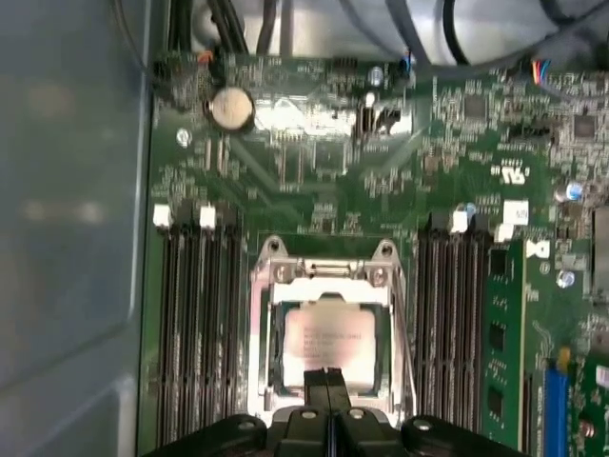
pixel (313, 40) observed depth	203 mm.
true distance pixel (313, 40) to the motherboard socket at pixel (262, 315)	148 mm.
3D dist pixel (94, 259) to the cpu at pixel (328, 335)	105 mm.
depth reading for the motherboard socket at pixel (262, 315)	183 mm.
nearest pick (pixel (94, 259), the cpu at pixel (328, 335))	Pixel (94, 259).
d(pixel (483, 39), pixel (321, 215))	135 mm.
